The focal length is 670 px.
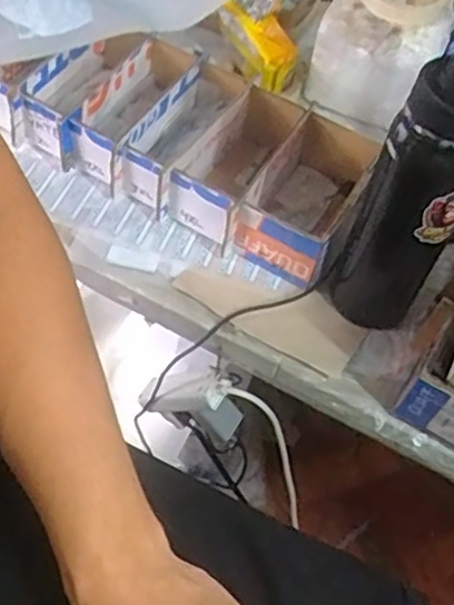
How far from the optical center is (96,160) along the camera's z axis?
711 mm

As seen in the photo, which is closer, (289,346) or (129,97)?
(289,346)

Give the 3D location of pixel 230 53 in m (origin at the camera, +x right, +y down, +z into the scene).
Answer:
(0.004, -0.303, 0.833)

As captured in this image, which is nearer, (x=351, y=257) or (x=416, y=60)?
(x=351, y=257)

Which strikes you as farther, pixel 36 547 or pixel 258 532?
pixel 258 532

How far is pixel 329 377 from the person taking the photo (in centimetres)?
61.7

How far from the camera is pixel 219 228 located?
670 millimetres

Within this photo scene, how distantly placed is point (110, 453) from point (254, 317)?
0.314m

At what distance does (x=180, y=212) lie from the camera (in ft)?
2.260

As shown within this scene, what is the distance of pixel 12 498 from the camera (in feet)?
1.236

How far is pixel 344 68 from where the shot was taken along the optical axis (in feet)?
2.582

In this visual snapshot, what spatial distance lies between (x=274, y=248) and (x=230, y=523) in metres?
0.307

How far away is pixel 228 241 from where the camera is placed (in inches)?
26.24

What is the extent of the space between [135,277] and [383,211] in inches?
9.63

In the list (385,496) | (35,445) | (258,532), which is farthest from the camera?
(385,496)

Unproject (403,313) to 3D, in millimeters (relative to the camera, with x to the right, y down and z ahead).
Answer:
(165, 10, 639)

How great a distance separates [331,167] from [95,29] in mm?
302

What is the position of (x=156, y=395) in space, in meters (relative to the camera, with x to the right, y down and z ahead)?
(-0.079, 0.103, 0.744)

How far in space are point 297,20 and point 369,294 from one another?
0.429 m

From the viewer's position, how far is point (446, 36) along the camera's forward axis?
761 millimetres

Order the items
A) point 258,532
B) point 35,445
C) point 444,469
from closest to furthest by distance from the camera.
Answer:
point 35,445 < point 258,532 < point 444,469

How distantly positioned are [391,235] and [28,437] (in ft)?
1.232

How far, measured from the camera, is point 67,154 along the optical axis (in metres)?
0.707
